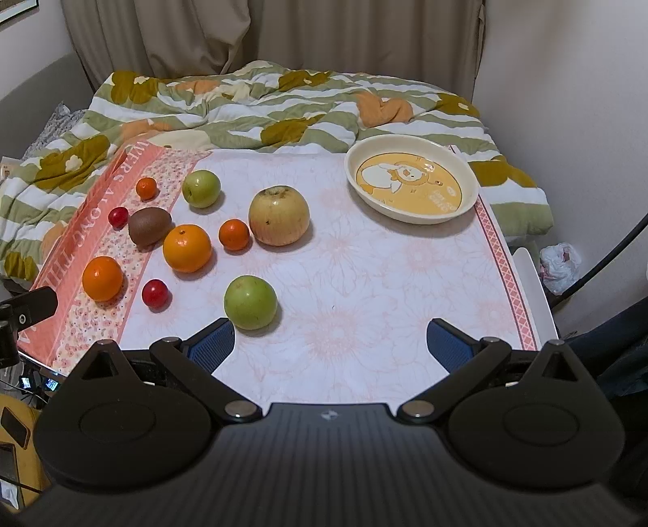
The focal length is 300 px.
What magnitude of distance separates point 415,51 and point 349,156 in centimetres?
126.4

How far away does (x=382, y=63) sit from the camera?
1.311 m

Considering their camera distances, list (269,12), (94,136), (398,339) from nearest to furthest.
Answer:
1. (398,339)
2. (94,136)
3. (269,12)

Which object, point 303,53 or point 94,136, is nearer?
point 94,136

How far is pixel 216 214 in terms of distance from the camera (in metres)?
0.398

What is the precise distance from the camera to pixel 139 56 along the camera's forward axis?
111.0 cm

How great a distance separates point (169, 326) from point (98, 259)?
12.9 centimetres

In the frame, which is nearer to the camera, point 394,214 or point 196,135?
point 394,214

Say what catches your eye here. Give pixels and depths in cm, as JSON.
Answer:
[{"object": "table", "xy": [365, 276], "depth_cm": 33.9}, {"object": "empty cream plate", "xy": [411, 185], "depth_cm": 43.6}, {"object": "white bag", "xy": [561, 262], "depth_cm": 67.7}, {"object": "large yellow apple", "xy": [278, 216], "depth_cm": 32.7}]

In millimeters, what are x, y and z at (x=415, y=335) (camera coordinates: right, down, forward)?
(90, 87, 292)

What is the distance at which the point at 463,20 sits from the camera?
103.9 cm

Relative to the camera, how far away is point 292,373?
26.7cm

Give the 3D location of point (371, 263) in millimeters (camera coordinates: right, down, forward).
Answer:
(50, 16, 349)

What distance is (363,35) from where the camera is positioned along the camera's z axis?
3.901ft

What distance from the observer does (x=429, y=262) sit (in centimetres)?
35.2

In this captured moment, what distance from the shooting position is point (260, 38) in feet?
3.906

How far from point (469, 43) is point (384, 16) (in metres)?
0.426

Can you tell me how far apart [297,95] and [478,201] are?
878 millimetres
